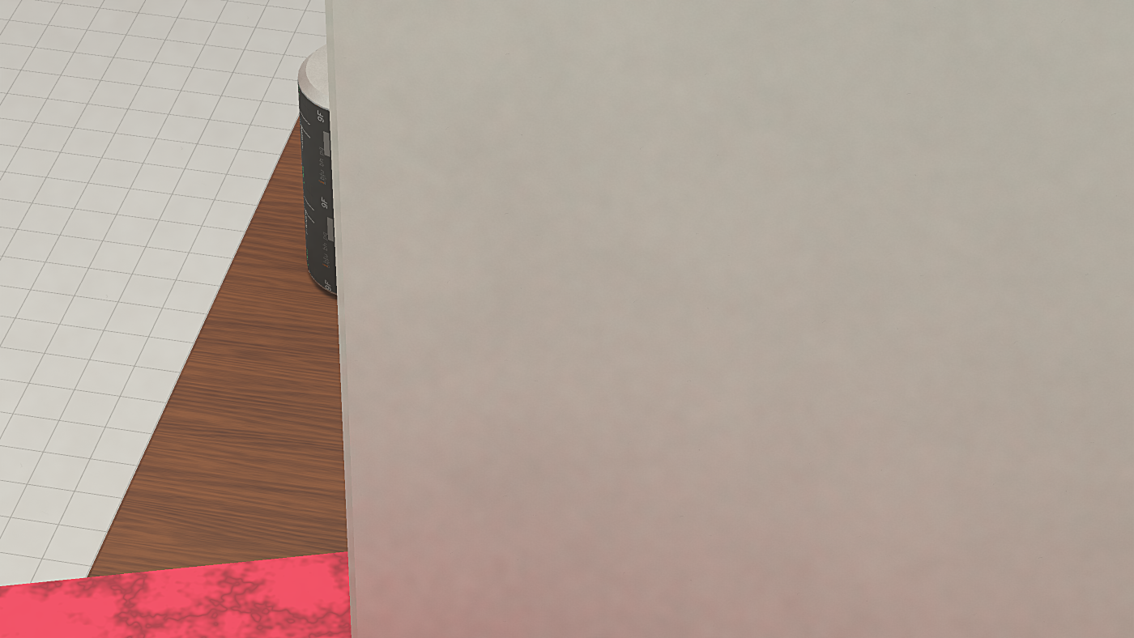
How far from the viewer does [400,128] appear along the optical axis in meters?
1.066

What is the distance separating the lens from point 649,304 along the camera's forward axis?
3.608 ft

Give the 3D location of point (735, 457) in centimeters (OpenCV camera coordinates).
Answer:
(6.5, 5.4, 114.1)

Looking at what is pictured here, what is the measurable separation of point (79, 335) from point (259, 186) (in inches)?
9.74

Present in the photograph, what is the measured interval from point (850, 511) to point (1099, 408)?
0.110 m

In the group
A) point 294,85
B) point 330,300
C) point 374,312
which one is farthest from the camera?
point 294,85

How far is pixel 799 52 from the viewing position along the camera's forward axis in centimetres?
101.9

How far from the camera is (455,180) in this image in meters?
1.077

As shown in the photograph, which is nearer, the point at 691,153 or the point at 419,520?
the point at 691,153

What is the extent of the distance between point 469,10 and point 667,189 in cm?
10.0

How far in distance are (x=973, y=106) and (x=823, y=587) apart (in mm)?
242

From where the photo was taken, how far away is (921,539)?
115.4 centimetres

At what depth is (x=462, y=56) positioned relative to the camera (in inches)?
41.00

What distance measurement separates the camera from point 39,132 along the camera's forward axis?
265.6cm

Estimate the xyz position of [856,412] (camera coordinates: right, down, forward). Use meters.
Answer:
(0.110, 0.036, 1.118)

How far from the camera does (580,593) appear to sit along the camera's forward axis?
1.201 m

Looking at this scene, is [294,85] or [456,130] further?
[294,85]

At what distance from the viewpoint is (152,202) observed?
2.578m

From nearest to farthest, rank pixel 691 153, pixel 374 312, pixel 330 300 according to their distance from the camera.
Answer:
pixel 691 153 → pixel 374 312 → pixel 330 300

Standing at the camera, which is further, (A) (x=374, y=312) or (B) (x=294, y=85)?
(B) (x=294, y=85)

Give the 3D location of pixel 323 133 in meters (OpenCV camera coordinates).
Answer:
(-0.117, -0.089, 1.412)

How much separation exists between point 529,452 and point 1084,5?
0.297 meters

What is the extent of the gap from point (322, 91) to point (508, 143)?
358 millimetres
